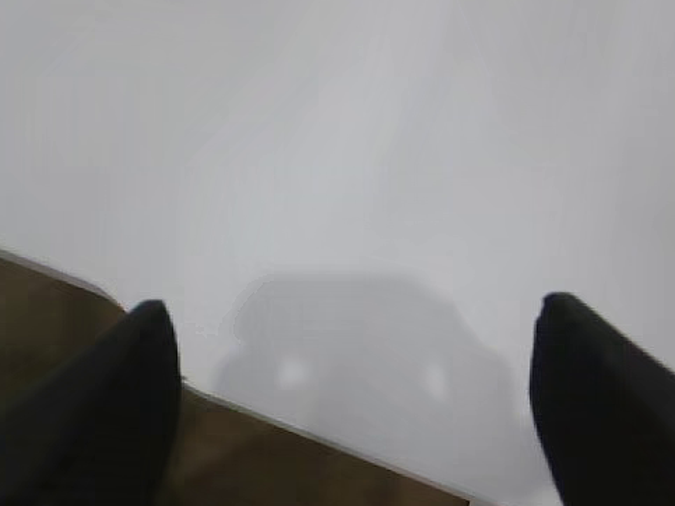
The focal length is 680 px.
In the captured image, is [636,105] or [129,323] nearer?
[129,323]

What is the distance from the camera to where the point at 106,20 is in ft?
1.088

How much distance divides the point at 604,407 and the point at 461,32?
0.269 meters

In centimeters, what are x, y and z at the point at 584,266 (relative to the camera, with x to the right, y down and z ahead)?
(10.5, 0.6, 28.9)

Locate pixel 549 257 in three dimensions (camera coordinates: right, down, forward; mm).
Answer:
(91, 2, 291)

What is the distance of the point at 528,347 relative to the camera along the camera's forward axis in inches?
10.99

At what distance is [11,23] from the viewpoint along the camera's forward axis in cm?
33.2

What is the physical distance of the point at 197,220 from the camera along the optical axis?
0.299 m

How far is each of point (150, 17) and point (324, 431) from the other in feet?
0.693

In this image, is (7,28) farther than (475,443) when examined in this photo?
Yes

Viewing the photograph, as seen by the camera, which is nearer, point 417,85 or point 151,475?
point 151,475

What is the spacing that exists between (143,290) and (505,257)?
0.153 meters

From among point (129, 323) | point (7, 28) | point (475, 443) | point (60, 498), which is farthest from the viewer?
point (7, 28)

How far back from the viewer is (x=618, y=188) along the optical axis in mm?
300

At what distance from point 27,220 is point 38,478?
0.821 ft

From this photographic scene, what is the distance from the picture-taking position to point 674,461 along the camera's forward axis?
73 mm

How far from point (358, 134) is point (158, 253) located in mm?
102

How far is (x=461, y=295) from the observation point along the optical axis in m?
0.286

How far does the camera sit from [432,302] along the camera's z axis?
286 mm

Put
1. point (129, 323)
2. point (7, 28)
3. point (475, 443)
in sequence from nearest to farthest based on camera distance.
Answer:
point (129, 323)
point (475, 443)
point (7, 28)

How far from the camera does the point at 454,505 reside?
26.5cm

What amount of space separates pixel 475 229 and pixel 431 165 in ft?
0.117

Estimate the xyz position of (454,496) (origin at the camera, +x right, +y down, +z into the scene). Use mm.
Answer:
(45, 92, 266)
